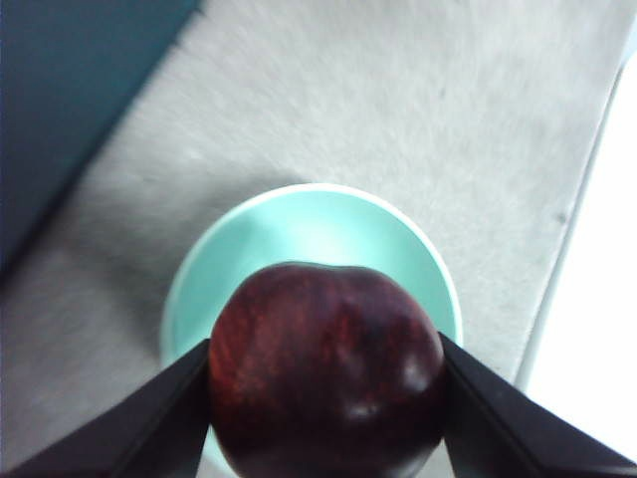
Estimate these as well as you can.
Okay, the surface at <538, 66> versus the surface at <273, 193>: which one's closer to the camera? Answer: That would be the surface at <273, 193>.
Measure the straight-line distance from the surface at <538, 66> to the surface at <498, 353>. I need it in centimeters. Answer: Estimated: 19.0 cm.
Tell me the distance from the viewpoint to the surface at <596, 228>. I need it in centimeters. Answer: 29.1 cm.
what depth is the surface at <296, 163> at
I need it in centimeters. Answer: 25.1 cm or so.
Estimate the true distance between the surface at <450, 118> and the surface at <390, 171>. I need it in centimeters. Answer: Just about 5.5 cm.
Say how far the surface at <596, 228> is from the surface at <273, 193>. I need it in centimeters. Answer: Best guess: 21.8 cm.
